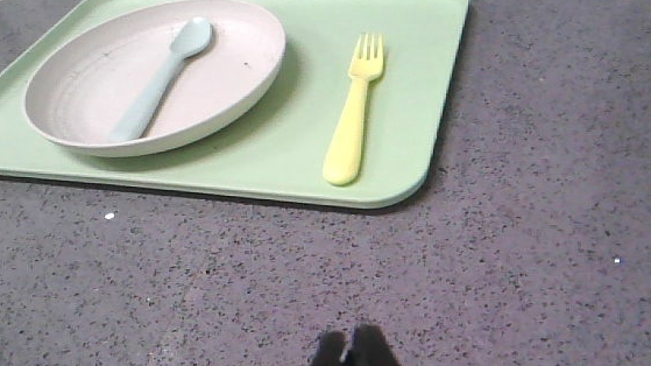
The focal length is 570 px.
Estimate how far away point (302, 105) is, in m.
0.416
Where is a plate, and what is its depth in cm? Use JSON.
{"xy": [84, 89], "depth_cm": 45.8}
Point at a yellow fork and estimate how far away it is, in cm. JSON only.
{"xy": [342, 162], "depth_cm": 35.6}
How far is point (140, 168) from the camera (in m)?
0.387
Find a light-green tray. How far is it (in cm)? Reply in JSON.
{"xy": [264, 156], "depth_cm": 38.1}
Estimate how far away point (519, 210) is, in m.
0.321
